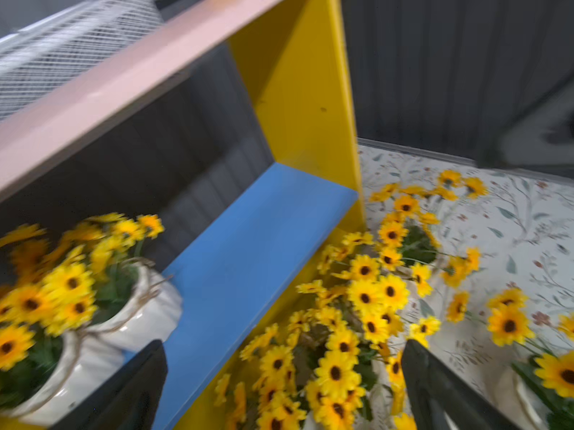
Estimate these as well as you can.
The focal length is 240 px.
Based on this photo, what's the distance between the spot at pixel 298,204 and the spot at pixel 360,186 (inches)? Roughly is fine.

4in

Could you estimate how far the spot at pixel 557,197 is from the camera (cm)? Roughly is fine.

42cm

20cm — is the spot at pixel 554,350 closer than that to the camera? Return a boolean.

False

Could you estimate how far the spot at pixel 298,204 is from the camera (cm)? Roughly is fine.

40cm

